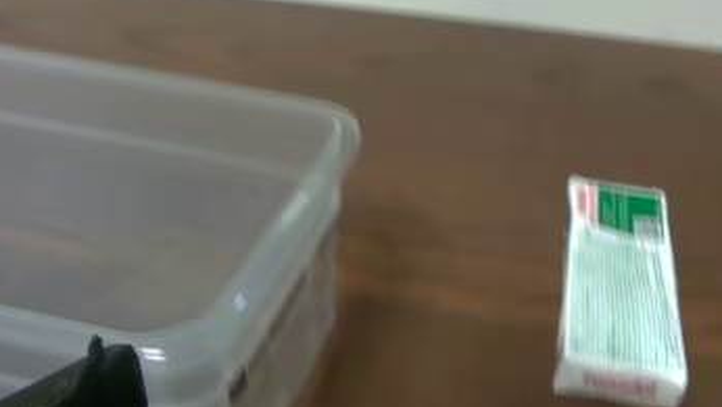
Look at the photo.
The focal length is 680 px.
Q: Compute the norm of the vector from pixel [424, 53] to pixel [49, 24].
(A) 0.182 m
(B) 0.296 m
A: (B)
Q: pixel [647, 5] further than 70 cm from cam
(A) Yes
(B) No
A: (B)
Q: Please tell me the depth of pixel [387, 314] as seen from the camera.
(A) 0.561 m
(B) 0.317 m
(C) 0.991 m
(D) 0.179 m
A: (B)
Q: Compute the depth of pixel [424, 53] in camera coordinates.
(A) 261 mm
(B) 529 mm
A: (B)
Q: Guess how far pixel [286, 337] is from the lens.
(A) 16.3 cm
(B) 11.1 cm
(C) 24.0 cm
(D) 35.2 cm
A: (C)
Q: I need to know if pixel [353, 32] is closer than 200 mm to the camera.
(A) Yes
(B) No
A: (B)
